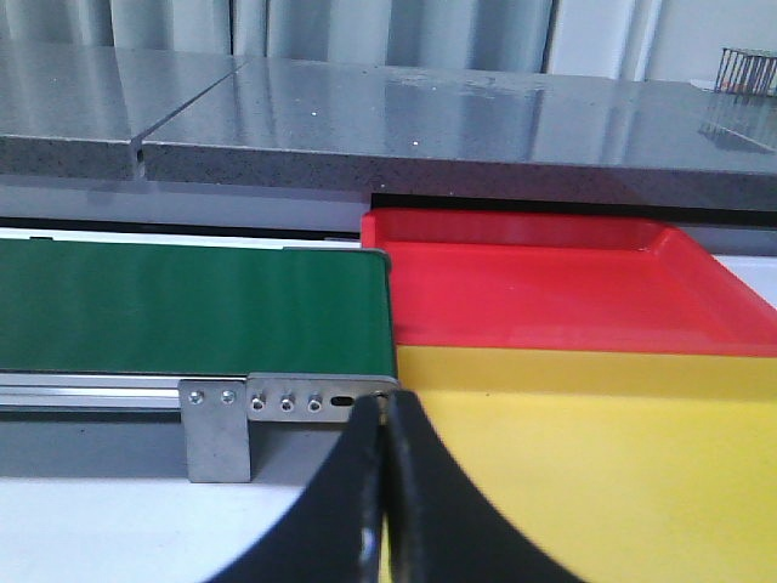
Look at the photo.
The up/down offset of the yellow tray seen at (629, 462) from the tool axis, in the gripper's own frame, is 0.157 m down.
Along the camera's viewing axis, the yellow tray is 0.357 m out.
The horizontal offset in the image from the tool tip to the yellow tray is 0.141 m right.
